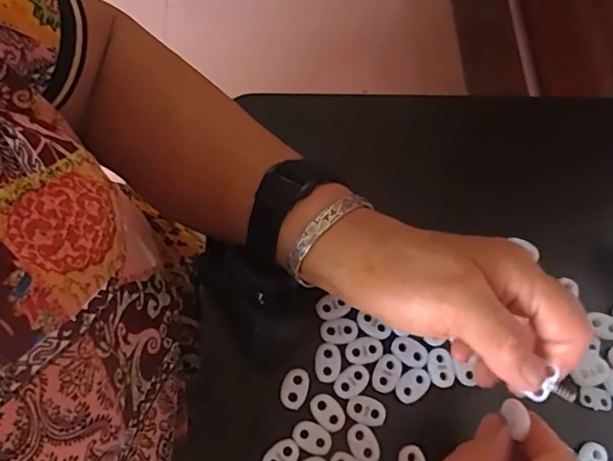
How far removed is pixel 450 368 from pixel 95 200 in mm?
222

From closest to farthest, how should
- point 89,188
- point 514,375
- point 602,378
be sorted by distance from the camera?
point 514,375 < point 89,188 < point 602,378

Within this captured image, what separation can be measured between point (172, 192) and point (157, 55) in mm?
85

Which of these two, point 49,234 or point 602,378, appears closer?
point 49,234

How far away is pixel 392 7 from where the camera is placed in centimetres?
144.5

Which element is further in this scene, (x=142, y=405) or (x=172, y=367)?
(x=172, y=367)

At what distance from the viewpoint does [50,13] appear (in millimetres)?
282

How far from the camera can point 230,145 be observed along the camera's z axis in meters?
0.32

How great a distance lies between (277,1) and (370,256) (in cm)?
137.2

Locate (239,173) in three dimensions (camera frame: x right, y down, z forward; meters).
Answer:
(-0.040, -0.034, 0.325)

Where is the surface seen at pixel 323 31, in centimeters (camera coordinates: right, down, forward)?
(4.6, -53.3, 145.3)

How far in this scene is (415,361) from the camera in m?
0.33

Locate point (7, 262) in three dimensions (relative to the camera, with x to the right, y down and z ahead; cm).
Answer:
(-11.9, 1.3, 21.5)

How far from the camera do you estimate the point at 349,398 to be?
0.32 meters

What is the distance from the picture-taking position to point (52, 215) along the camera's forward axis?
24.1cm

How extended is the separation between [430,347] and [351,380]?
0.05 metres

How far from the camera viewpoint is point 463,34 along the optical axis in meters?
1.48

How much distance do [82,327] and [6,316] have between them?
1.31 inches

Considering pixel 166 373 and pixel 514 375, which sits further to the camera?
pixel 166 373

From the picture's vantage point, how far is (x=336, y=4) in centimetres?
144.9

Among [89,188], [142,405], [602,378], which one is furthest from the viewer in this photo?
[602,378]

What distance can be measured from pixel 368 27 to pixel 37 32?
1.28 metres

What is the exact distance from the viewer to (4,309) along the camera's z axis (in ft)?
0.71
